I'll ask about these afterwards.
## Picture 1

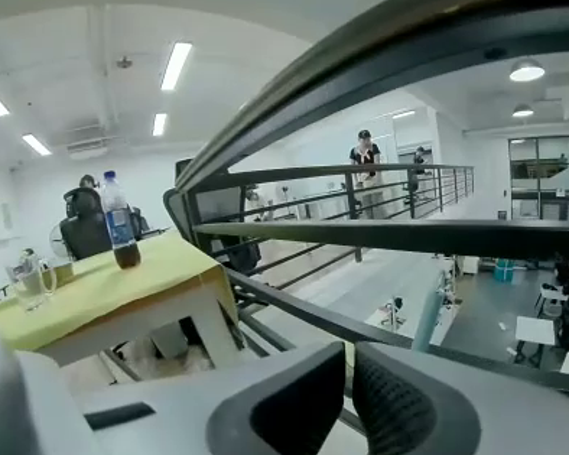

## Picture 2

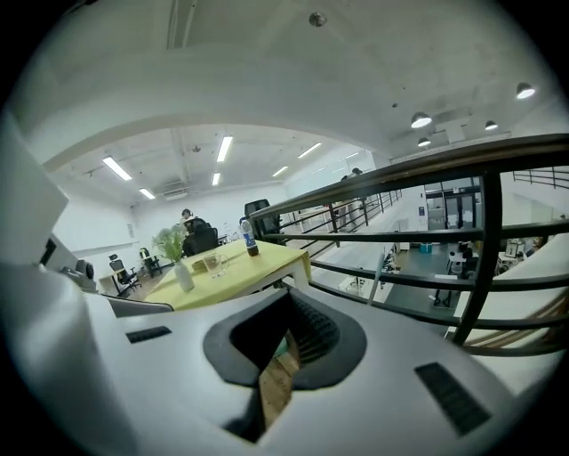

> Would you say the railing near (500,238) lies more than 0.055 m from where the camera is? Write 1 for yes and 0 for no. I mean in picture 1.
1
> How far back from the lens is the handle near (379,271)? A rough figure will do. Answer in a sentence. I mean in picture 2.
From the lens, the handle near (379,271) is about 0.5 m away.
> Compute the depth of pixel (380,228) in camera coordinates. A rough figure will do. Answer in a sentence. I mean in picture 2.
Looking through the camera, pixel (380,228) is about 2.7 m away.
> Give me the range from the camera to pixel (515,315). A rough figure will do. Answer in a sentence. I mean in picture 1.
Pixel (515,315) has a depth from the camera of 2.8 m.
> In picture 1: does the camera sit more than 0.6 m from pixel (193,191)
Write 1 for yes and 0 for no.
1
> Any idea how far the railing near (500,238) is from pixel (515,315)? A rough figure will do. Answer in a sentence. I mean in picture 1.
A string stretched from the railing near (500,238) to pixel (515,315) would measure 5.7 m.
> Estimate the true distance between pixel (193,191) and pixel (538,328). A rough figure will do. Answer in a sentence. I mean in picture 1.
The estimated distance from pixel (538,328) to pixel (193,191) is 5.1 m.
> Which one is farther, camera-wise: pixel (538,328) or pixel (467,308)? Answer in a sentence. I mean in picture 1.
Between pixel (538,328) and pixel (467,308), the greater distance from the camera belongs to pixel (467,308).
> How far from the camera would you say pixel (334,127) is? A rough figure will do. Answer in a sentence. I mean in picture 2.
Judging by eye, pixel (334,127) is 2.2 m from the camera.
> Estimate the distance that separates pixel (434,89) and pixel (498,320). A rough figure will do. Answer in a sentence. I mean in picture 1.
The real-world distance between pixel (434,89) and pixel (498,320) is approximately 4.9 m.
